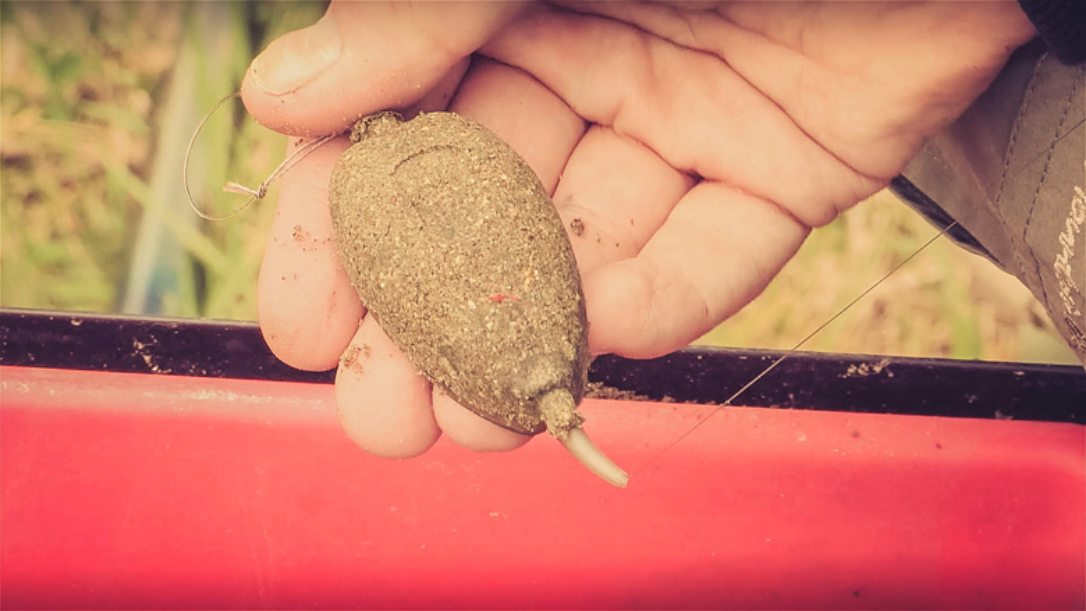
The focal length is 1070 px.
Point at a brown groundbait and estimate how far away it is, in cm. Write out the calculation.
Position in the image: (467, 272)
Edge pixels: (372, 116), (614, 483)
Span in pixels = √((614 − 372)² + (483 − 116)²) = 440 px
True span ≈ 8.6 cm
Depth = focal length × true span ÷ span in pixels = 1070 × 8.6 ÷ 440 = 20.9 cm
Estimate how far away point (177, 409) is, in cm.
29.7
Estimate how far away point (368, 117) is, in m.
0.240
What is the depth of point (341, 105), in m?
0.236
